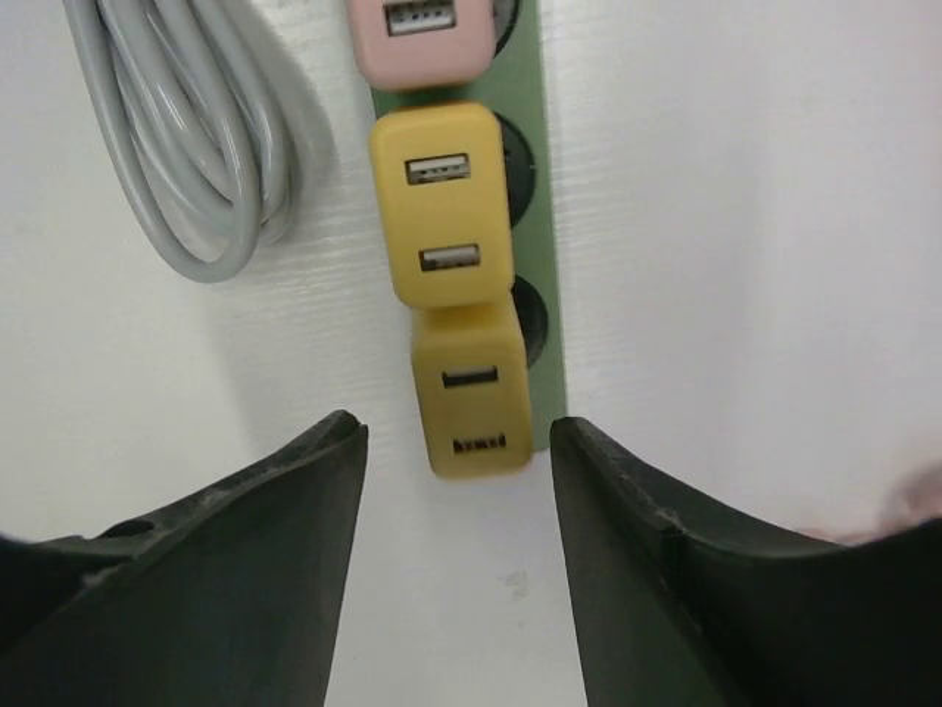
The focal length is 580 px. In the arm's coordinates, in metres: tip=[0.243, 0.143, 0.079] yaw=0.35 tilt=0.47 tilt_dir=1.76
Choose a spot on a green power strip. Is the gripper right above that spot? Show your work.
Green power strip: at (508, 89)
Going straight down, the gripper lands at: (457, 420)
Error right in the picture ≈ 0.015 m
Error up in the picture ≈ 0.079 m
Picture right, in the arm's axes = (cos(yaw), sin(yaw)) = (cos(0.35), sin(0.35)) = (0.939, 0.343)
Picture up, in the arm's axes = (-sin(yaw), cos(yaw)) = (-0.343, 0.939)
Move = error right × picture right + error up × picture up = 0.015 × (0.939, 0.343) + 0.079 × (-0.343, 0.939) = (-0.013, 0.079) m
Target = tip + move = (0.243, 0.143) + (-0.013, 0.079) = (0.230, 0.222) m
Length of the move = √((-0.013)² + 0.079²) = 0.080 m
Lined up (within 0.02 m)? 0.080 ≥ 0.02, so no
